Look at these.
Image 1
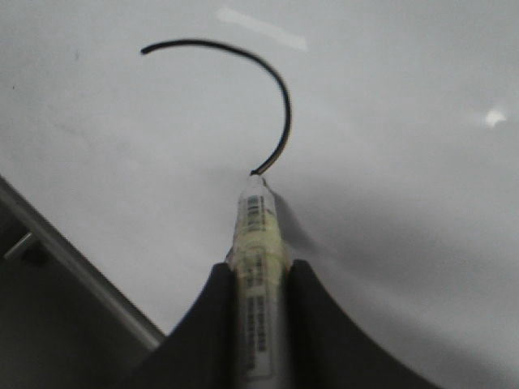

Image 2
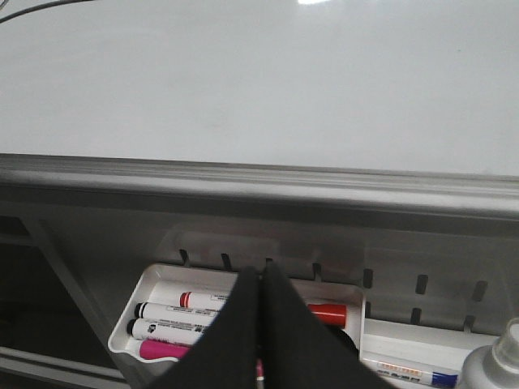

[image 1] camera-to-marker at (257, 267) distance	10 centimetres
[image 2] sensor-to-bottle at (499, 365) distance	24 centimetres
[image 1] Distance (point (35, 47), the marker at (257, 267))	23 centimetres
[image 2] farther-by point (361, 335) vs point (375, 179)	8 centimetres
